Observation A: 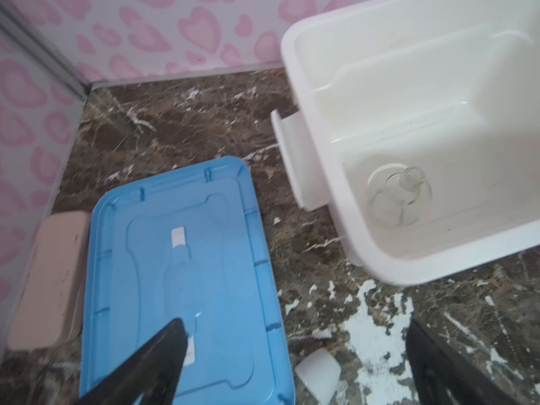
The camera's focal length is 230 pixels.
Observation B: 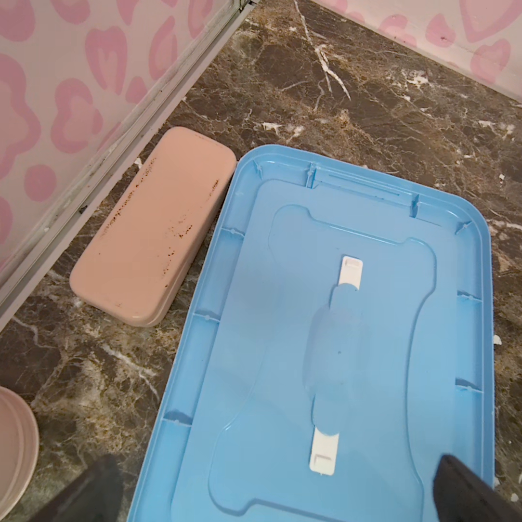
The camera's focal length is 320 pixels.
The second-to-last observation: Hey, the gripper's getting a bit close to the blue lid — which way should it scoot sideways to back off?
right
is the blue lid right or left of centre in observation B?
right
